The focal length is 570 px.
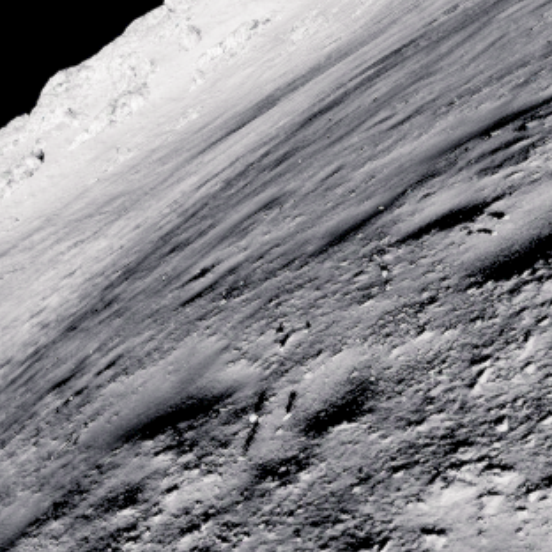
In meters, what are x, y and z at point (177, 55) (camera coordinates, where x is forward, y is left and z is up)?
(71.42, 12.66, 27.26)

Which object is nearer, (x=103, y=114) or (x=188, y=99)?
(x=188, y=99)

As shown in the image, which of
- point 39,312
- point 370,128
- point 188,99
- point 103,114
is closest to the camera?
point 370,128

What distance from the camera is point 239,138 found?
26955 millimetres

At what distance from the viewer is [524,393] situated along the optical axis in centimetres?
236

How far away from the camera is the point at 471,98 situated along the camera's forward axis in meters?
7.50

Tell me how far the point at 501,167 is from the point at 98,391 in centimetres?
414

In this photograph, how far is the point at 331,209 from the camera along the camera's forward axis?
6.69 metres

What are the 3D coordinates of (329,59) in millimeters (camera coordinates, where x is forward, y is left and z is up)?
(40603, -3234, 14501)

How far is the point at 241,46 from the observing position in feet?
208

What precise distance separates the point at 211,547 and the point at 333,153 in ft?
26.2

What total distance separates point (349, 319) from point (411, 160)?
343 centimetres

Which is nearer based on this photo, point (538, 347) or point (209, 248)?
point (538, 347)

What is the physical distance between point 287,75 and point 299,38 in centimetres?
1010

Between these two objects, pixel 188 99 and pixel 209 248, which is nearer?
pixel 209 248

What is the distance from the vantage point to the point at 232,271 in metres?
6.82

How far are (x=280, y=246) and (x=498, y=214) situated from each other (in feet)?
9.35

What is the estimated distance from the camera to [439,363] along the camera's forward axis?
9.17 feet

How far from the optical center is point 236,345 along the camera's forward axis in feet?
13.9

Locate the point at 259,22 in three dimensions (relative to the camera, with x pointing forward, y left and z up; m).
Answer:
(64.94, 2.41, 27.70)

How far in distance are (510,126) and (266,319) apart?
2.90 meters

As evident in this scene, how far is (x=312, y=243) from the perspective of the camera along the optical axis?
18.9 feet

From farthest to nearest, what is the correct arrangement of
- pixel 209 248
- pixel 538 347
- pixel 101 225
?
pixel 101 225, pixel 209 248, pixel 538 347
